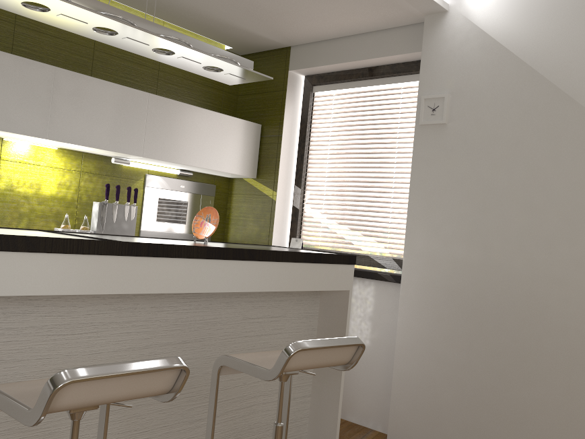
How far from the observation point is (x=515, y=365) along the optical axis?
3.18m

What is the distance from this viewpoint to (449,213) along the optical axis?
351cm

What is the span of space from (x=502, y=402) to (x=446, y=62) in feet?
6.54

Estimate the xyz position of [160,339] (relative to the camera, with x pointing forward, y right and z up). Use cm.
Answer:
(263, -58, -52)

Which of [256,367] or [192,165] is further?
[192,165]

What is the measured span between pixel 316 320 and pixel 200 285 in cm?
108

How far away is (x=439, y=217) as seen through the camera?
3.55m

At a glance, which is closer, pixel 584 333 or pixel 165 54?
pixel 165 54

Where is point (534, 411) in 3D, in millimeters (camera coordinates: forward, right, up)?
(3097, 1266, -1007)

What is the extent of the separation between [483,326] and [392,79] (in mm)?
1859

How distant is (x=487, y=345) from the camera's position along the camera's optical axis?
3295 mm

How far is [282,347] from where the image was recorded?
3.22 m

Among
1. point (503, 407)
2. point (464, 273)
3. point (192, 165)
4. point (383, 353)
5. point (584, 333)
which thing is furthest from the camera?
point (192, 165)

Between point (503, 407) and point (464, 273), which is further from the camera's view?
point (464, 273)

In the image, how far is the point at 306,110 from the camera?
4.71 metres

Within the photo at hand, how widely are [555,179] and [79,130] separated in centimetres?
276

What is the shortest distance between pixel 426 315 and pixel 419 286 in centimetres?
18

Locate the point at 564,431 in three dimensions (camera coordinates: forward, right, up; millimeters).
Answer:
(2990, 1377, -1075)

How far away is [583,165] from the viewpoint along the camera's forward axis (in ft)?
9.93

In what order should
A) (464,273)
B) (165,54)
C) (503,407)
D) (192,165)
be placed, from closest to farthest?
1. (165,54)
2. (503,407)
3. (464,273)
4. (192,165)

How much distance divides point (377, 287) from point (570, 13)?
1.98 meters

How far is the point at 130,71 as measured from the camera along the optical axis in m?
4.26

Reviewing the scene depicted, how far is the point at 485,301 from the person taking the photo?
332 cm
